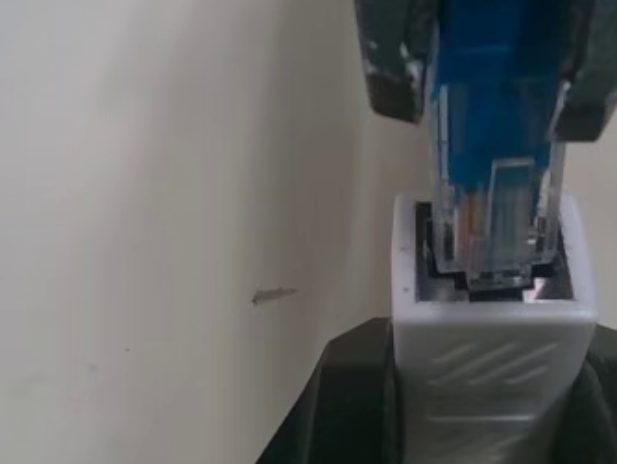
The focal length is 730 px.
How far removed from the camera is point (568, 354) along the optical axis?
72 millimetres

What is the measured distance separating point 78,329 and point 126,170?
3.6cm

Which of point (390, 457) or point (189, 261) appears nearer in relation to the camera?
point (390, 457)

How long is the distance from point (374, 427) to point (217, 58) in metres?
0.11

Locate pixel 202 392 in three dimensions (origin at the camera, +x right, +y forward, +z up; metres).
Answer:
(-0.015, 0.105, -0.023)

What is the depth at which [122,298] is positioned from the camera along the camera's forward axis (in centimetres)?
11.8

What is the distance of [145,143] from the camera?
0.474 ft

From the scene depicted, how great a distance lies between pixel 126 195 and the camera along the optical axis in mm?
135

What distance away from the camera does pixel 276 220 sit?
0.416ft

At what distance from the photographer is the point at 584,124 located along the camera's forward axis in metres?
0.06

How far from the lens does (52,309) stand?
11.8 cm

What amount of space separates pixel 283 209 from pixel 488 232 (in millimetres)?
65

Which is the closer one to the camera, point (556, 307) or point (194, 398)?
point (556, 307)

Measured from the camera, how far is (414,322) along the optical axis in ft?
0.23

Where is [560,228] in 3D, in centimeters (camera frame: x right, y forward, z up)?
(2.6, 7.4, 0.0)

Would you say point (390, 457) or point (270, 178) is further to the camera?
point (270, 178)

